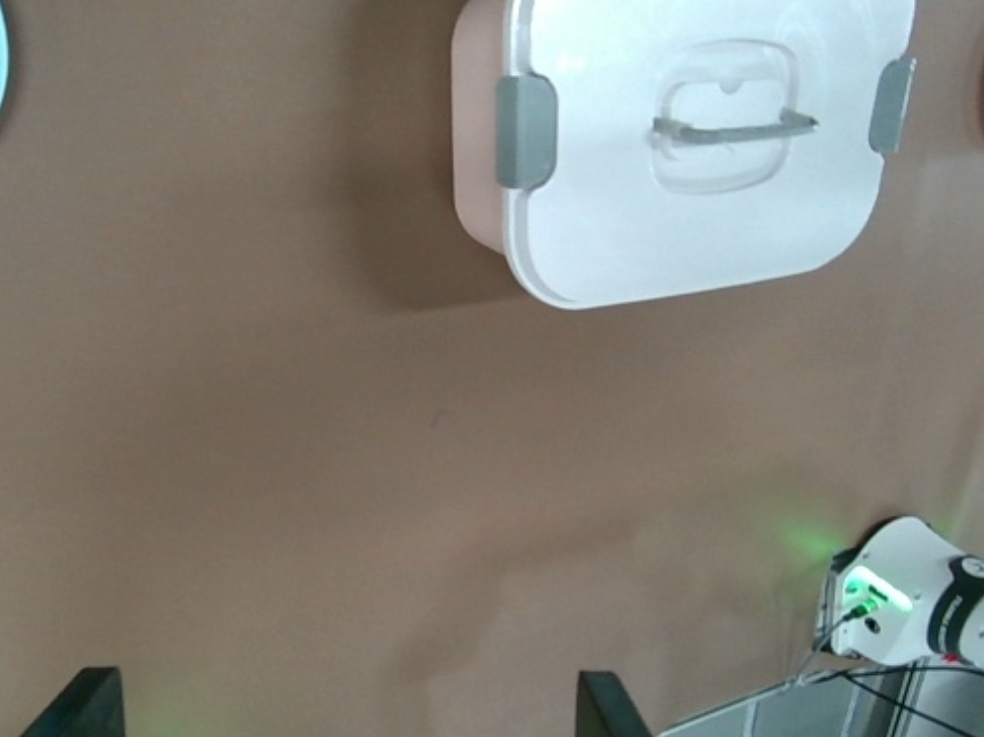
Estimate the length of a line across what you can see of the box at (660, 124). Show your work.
Physical size ≈ 33.6 cm
Edge pixels: (454, 124), (903, 124)
Apparent size = 903 - 454 = 449 px
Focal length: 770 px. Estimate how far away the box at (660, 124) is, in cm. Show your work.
Distance from the camera = focal length × physical size / apparent size = 770 × 33.6 / 449 = 57.6 cm
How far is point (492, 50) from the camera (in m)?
0.501
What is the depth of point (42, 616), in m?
0.632
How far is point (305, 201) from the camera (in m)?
0.589
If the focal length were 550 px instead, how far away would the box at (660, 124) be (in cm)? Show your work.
Distance from the camera = focal length × physical size / apparent size = 550 × 33.6 / 449 = 41.2 cm
